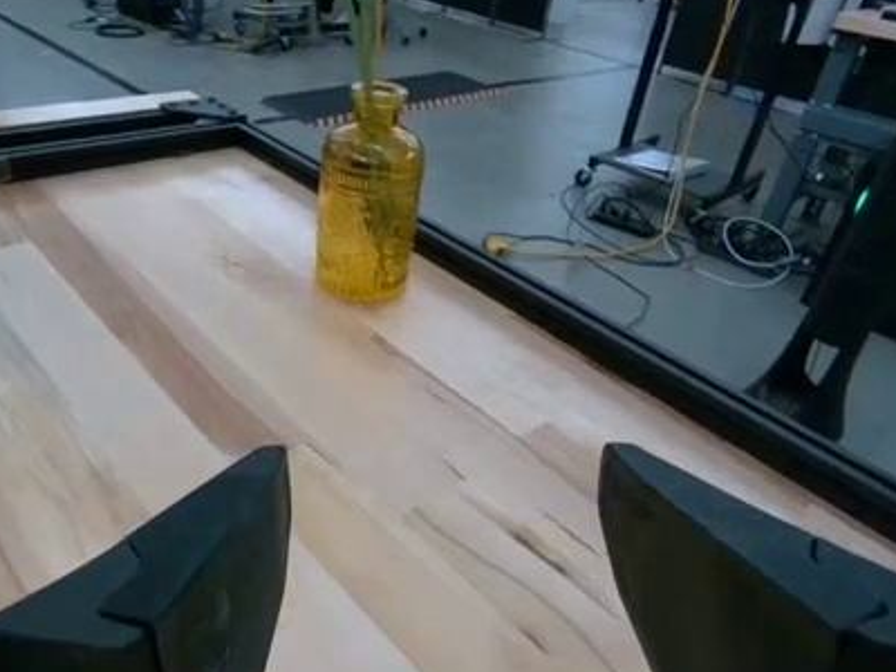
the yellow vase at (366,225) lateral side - left
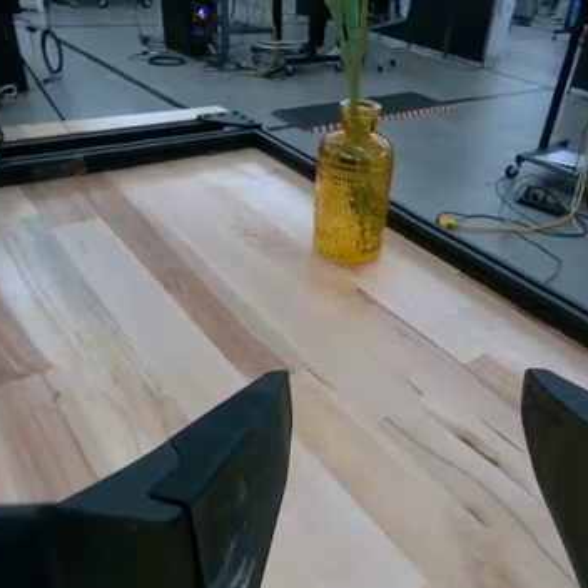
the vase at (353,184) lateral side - left
